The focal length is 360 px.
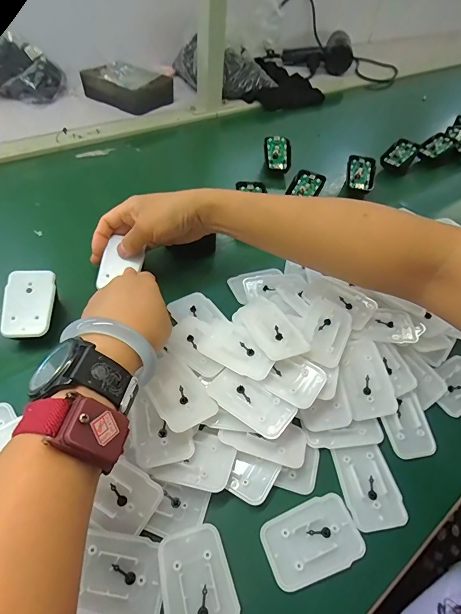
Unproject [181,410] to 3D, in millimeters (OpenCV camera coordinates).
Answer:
(-38, 81, 283)

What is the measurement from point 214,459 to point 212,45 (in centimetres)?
71.4

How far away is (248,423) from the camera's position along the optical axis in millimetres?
276

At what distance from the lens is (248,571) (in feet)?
0.790

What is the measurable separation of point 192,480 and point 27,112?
0.741 meters

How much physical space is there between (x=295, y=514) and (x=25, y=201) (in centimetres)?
67.0

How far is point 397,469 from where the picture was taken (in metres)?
0.295

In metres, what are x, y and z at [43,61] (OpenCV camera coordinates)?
(-0.358, -0.470, 0.688)

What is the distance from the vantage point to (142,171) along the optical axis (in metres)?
0.671

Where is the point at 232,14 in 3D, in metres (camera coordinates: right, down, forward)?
(0.004, -0.590, 0.725)

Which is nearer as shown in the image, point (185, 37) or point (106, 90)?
point (106, 90)

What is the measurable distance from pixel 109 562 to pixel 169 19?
0.981m

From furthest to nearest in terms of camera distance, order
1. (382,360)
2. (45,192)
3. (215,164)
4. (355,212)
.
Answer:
(215,164) → (45,192) → (382,360) → (355,212)

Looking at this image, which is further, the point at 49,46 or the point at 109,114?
the point at 49,46

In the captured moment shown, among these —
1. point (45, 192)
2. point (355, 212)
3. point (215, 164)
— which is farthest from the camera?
point (215, 164)

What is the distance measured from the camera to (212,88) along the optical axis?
28.14 inches

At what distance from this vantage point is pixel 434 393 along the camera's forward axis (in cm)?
34.1

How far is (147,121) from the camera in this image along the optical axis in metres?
0.707

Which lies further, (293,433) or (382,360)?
(382,360)

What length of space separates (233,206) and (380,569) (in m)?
0.307

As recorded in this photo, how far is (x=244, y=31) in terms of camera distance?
2.447 feet

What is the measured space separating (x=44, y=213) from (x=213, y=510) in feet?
2.063

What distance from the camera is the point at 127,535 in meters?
0.244
